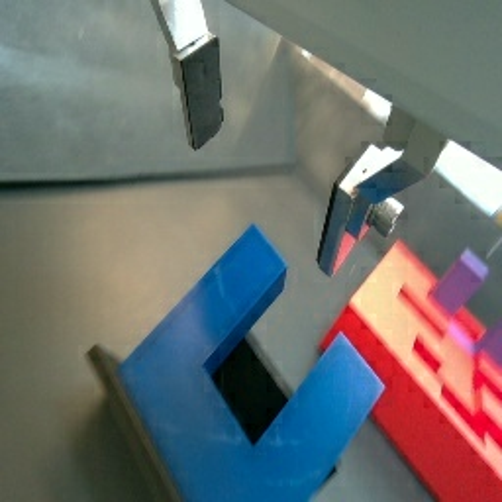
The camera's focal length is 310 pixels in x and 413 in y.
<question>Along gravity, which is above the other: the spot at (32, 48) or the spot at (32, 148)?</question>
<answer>spot at (32, 48)</answer>
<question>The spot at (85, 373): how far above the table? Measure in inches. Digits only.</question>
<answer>0.0</answer>
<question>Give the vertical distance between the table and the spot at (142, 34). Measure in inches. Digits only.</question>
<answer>3.4</answer>
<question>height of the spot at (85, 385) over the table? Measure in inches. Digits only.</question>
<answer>0.0</answer>
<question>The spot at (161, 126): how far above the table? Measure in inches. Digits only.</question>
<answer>1.4</answer>
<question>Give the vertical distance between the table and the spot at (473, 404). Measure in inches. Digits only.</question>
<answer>1.7</answer>
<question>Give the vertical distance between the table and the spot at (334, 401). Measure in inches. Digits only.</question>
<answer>3.1</answer>
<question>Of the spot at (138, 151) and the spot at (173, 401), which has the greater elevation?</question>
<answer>spot at (173, 401)</answer>
